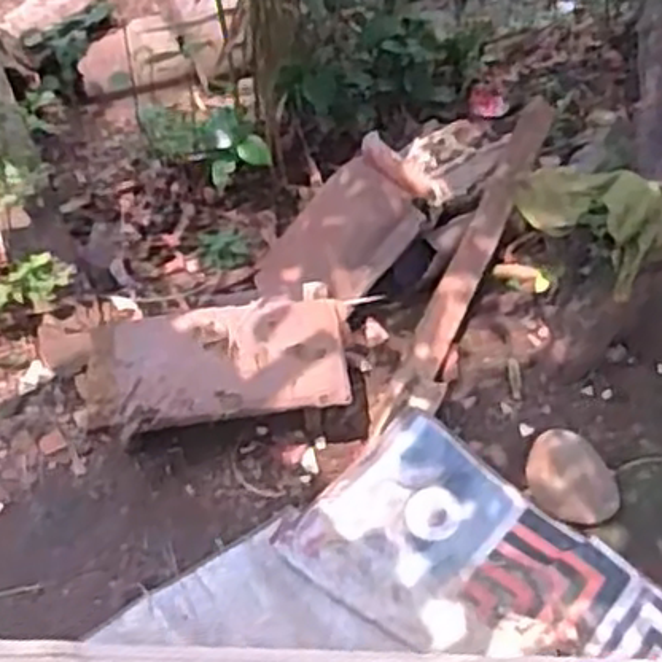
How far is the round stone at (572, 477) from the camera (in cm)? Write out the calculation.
Edges: (571, 430), (571, 524)
Actual size ≈ 15.3 cm
Size in pixels = 524 - 430 = 94 px
Focal length ≈ 990 px
Depth = focal length × actual size / size in pixels = 990 × 15.3 / 94 = 161.1 cm
